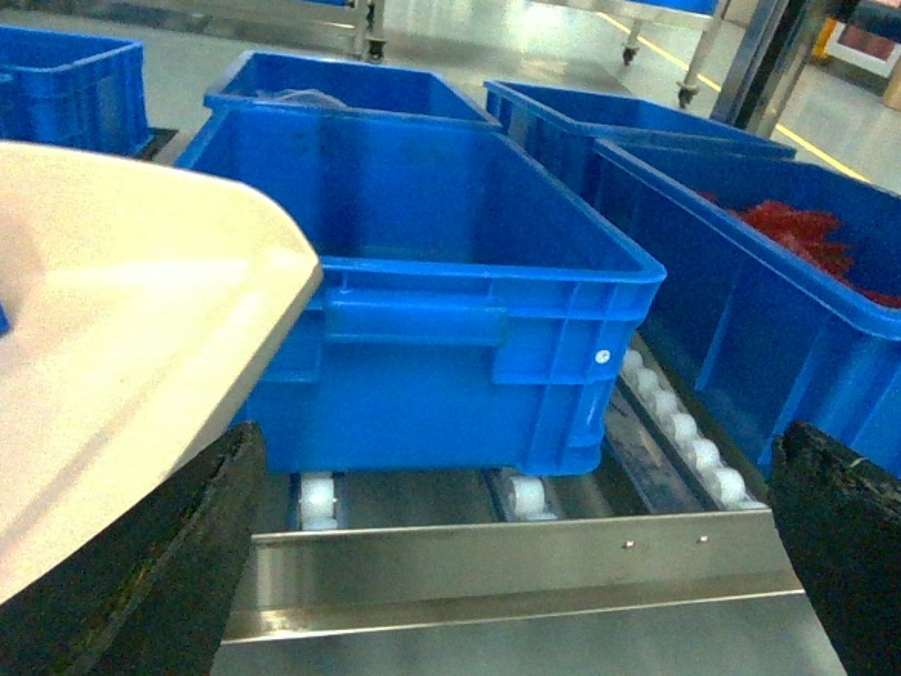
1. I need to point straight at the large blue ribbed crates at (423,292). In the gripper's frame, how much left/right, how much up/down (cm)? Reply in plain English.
It's 2.6 cm left and 8.9 cm down.
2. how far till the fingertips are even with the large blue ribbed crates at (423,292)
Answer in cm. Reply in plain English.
23.1 cm in the pointing direction.
